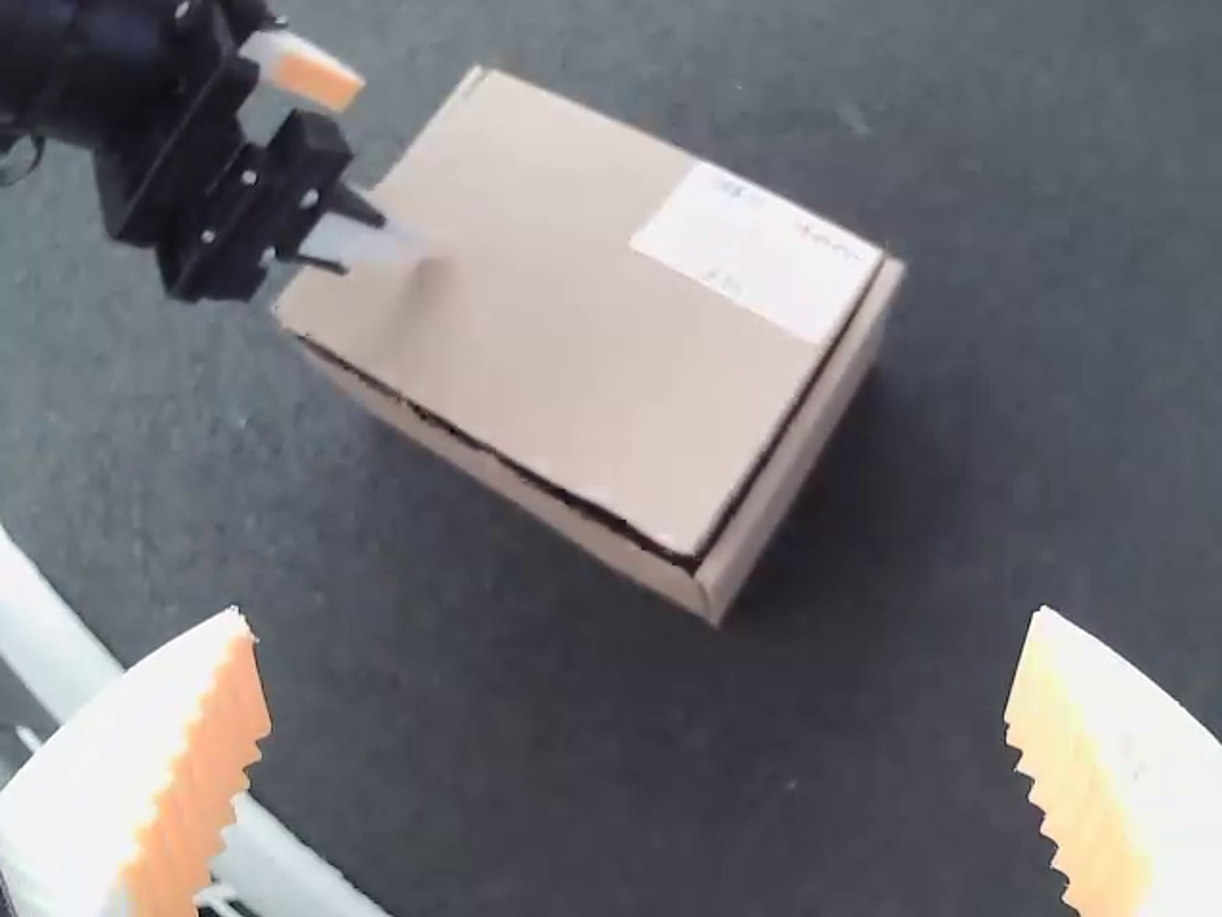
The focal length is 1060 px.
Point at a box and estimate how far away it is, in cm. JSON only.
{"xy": [634, 342], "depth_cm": 32.0}
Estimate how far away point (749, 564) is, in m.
0.385
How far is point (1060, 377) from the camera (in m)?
0.404
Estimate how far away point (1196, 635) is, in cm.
37.0
